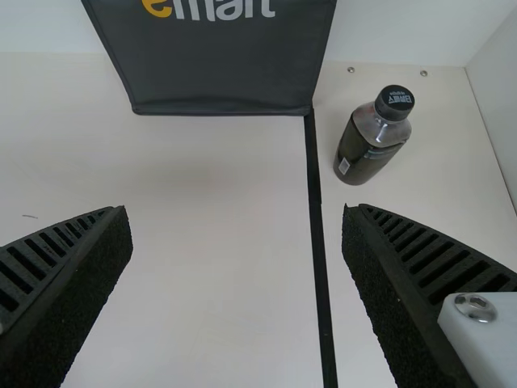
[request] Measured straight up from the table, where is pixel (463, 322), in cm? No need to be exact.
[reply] 37 centimeters
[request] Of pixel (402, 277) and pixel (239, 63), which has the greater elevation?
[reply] pixel (402, 277)
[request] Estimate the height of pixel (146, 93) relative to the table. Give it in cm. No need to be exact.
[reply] 4 centimeters
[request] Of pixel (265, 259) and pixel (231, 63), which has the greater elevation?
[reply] pixel (231, 63)
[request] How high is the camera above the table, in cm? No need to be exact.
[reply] 43 centimeters
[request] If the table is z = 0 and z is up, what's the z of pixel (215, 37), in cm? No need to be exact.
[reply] 16 centimeters
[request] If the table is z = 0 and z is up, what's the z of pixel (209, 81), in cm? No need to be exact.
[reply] 8 centimeters
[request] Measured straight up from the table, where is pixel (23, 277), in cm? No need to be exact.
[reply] 35 centimeters
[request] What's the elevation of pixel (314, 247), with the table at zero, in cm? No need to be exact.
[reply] 0 centimeters
